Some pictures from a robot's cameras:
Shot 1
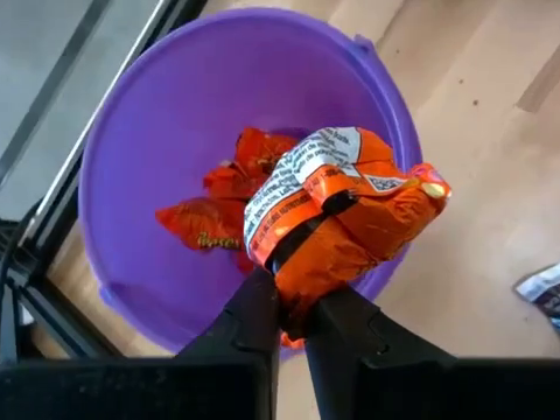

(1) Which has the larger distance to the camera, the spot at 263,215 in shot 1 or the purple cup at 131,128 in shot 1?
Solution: The purple cup at 131,128 in shot 1
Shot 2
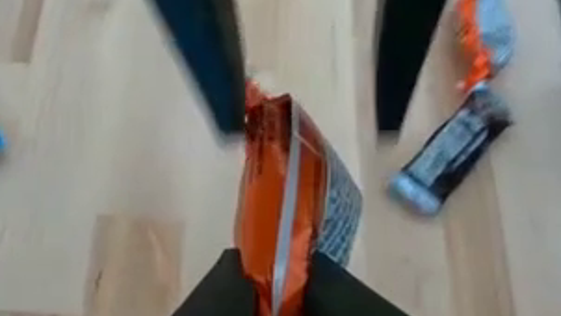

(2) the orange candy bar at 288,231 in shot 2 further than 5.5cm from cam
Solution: Yes
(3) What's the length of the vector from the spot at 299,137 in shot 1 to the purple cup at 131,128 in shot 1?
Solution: 11.0cm
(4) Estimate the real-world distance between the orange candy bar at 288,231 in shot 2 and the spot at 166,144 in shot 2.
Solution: 21.4cm
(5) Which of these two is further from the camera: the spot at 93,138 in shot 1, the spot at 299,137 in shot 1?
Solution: The spot at 299,137 in shot 1
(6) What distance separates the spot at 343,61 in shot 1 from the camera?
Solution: 15.3cm
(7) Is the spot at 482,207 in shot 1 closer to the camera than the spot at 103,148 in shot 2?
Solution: Yes
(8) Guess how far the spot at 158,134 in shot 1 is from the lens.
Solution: 20.1cm
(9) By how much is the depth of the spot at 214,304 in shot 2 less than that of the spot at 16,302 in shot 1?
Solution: 21.6cm
